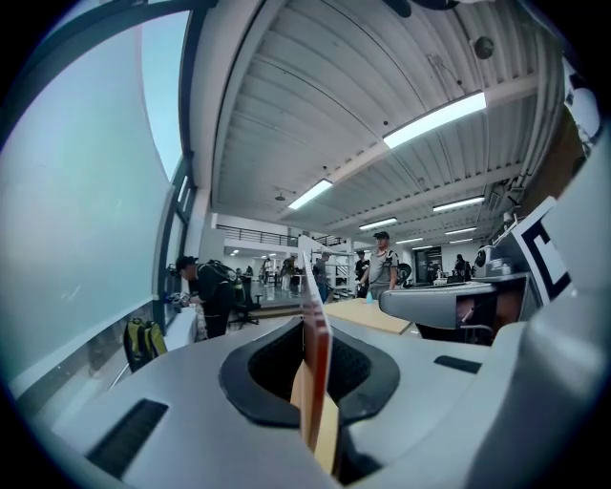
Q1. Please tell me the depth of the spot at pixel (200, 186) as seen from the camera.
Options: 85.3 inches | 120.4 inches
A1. 85.3 inches

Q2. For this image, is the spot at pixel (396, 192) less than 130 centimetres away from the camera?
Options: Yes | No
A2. No

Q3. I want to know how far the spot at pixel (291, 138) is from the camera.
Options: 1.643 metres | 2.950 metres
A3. 1.643 metres

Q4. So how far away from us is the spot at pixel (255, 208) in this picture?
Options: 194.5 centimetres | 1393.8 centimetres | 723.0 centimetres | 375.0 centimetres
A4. 375.0 centimetres

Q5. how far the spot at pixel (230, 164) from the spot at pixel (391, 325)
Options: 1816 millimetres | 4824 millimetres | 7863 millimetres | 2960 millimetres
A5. 2960 millimetres

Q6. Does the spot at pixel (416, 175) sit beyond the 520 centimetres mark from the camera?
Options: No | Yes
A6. No

